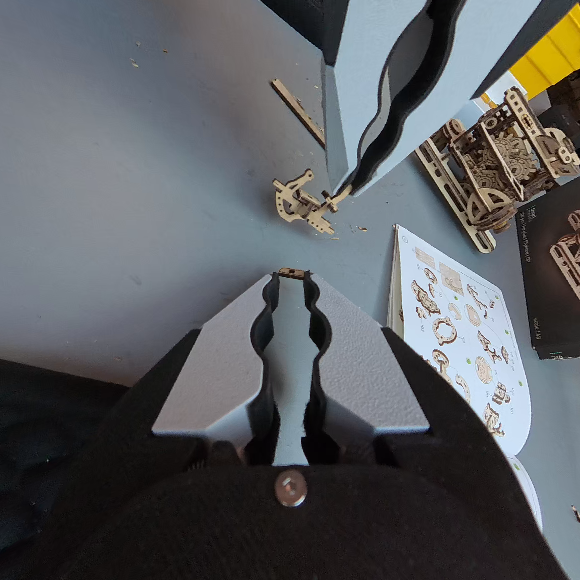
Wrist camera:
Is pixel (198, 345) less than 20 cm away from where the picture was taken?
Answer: yes
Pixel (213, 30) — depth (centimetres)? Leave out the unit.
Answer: 20.8
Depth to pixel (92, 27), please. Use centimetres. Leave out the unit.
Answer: 16.4
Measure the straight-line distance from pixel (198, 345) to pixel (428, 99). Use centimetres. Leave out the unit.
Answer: 13.0
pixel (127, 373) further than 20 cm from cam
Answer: no
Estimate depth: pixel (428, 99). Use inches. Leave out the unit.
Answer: 4.4
